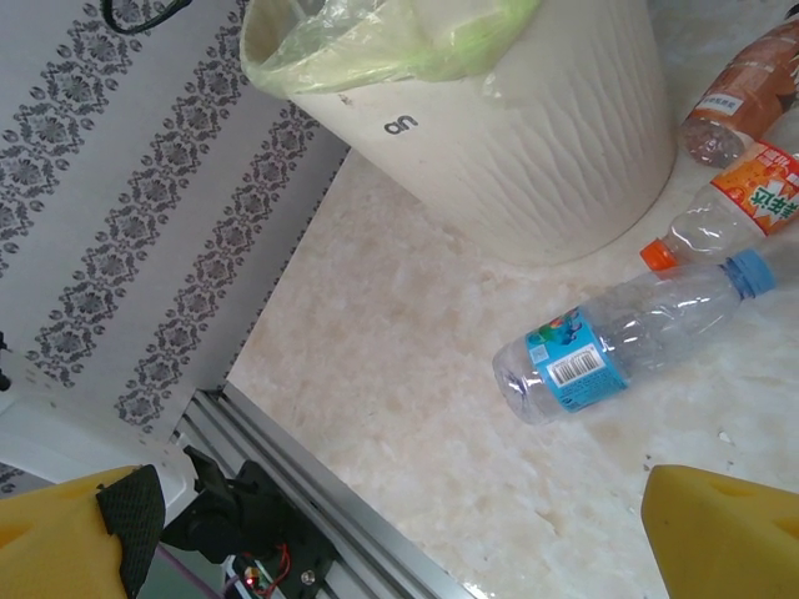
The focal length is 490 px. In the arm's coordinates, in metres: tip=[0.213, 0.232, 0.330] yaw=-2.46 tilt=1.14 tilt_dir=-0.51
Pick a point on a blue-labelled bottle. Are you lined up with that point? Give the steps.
Blue-labelled bottle: at (612, 355)
Spot straight below the gripper: (713, 570)
Offset right in the picture ≈ -0.014 m
Offset up in the picture ≈ 0.131 m
Picture right, in the arm's axes = (cos(yaw), sin(yaw)) = (cos(-2.46), sin(-2.46)) = (-0.777, -0.630)
Picture up, in the arm's axes = (-sin(yaw), cos(yaw)) = (0.630, -0.777)
Move = offset right · picture right + offset up · picture up = -0.014 · (-0.777, -0.630) + 0.131 · (0.630, -0.777) = (0.093, -0.093) m
New position = tip + move = (0.213, 0.232) + (0.093, -0.093) = (0.306, 0.139) m
Distance to move = √(0.093² + (-0.093)²) = 0.132 m
Lined up (within 0.02 m)? 0.132 ≥ 0.02, so no
